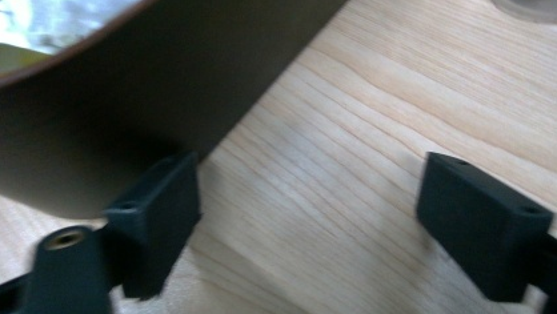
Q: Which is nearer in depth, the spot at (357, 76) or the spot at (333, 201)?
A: the spot at (333, 201)
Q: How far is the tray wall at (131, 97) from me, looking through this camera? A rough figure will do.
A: around 3 inches
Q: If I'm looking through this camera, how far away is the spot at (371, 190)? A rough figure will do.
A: around 4 inches
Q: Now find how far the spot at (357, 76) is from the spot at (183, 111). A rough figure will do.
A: around 3 inches
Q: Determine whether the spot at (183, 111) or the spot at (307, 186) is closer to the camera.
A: the spot at (183, 111)
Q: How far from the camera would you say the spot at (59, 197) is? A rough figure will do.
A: around 3 inches
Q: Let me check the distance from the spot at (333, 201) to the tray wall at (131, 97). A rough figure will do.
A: around 3 inches
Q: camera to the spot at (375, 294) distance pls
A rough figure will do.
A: around 4 inches
